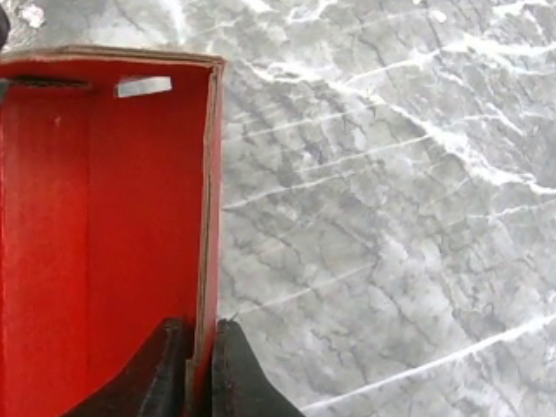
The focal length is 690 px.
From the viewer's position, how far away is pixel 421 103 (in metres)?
0.235

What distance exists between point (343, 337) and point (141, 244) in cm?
9.4

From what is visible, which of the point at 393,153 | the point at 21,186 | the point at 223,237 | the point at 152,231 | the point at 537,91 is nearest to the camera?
the point at 152,231

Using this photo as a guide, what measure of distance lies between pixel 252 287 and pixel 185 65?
104 mm

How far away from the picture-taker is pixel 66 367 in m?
0.190

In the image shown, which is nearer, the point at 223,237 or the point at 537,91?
the point at 223,237

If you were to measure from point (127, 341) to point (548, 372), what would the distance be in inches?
6.81

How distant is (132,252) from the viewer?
168mm

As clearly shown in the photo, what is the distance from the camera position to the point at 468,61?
240 millimetres

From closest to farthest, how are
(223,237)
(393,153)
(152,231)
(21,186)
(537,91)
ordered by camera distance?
(152,231)
(21,186)
(223,237)
(393,153)
(537,91)

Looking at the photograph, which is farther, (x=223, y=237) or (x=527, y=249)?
(x=527, y=249)

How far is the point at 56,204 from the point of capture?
18.4 cm

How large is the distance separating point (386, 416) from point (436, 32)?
0.133 meters

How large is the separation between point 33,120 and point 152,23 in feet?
0.148

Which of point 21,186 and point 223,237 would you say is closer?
point 21,186

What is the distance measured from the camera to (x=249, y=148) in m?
0.212

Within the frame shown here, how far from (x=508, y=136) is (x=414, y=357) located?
8.5cm

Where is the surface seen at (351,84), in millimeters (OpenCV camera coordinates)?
(23, -39, 224)

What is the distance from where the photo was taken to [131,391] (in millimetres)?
97

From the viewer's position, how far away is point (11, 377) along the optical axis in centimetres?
18.4

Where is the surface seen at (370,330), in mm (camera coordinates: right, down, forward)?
(32, 42, 236)

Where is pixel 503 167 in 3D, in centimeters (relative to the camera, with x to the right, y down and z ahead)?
(7.9, -1.4, 25.0)

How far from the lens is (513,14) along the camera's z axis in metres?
0.246
